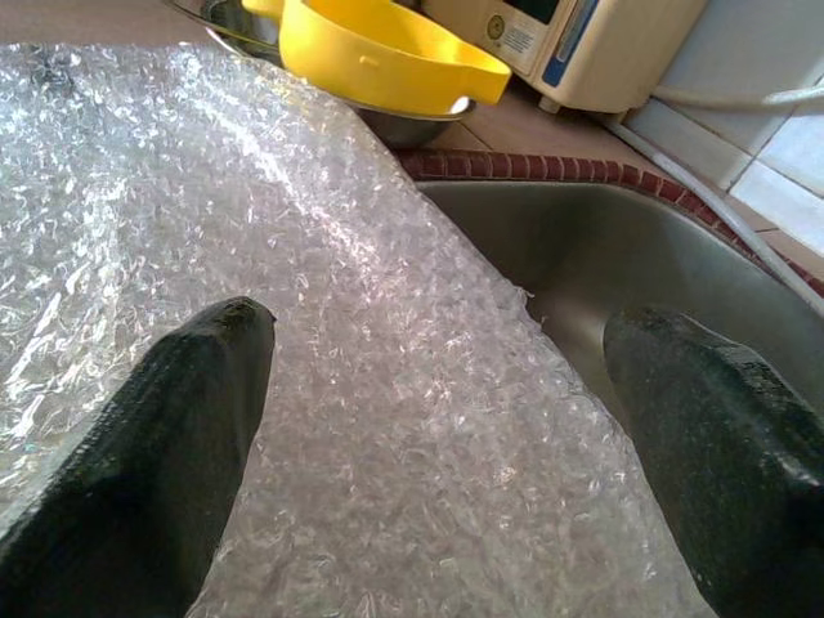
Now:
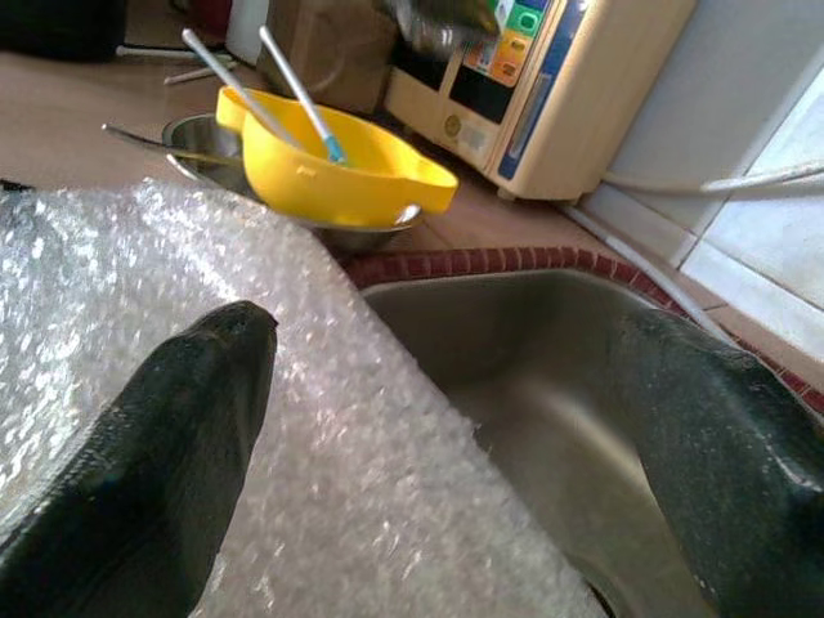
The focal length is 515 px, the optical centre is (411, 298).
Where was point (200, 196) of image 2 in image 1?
[238, 63]
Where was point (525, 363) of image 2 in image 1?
[559, 283]
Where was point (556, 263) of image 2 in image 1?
[600, 177]
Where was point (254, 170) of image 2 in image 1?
[293, 49]
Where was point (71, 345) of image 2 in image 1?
[115, 192]
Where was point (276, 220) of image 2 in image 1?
[318, 94]
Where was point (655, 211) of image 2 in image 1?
[708, 129]
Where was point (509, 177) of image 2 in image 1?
[554, 84]
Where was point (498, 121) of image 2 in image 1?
[547, 21]
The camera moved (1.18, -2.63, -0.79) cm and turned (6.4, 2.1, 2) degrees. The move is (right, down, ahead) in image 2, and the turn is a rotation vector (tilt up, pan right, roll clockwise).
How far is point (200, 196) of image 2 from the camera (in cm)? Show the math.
In image 1: (238, 63)
Lens distortion: small
Without the rotation = (238, 63) rotated by (-6.4, -2.1, -2) degrees = (218, 133)
Shift in y = 133 − 196 = -63 px
Pixels from centre = 133 − 298 = -165 px
Depth = (focal length × move down − pixels from centre × move ahead) / shift = (515 × (-2.63) − (-165) × (-0.79)) / (-63) = (-1354.45 − 130.35) / (-63) = -1484.8 / (-63) = 23.6 cm
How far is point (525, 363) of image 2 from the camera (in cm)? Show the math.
In image 1: (559, 283)
Lens distortion: small
Without the rotation = (559, 283) rotated by (-6.4, -2.1, -2) degrees = (539, 336)
Shift in y = 336 − 363 = -27 px
Pixels from centre = 336 − 298 = 38 px
Depth = (focal length × move down − pixels from centre × move ahead) / shift = (515 × (-2.63) − 38 × (-0.79)) / (-27) = (-1354.45 − (-30.02)) / (-27) = -1324.43 / (-27) = 49.1 cm
